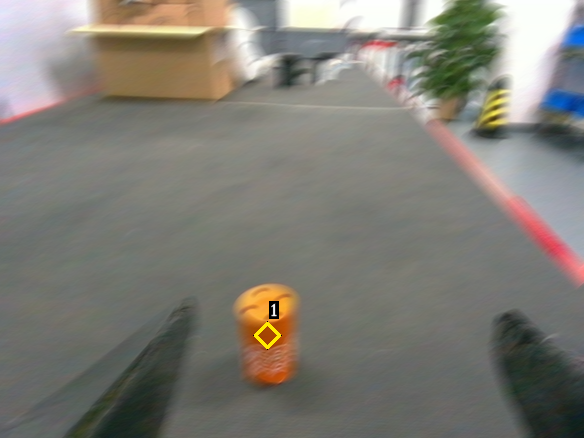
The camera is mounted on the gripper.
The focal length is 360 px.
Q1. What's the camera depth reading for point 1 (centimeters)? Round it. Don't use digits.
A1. Twenty-nine centimetres.

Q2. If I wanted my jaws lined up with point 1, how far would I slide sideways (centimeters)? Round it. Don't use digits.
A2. Left: four centimetres.

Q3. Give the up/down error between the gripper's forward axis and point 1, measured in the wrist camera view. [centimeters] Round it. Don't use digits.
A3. Down: fifteen centimetres.

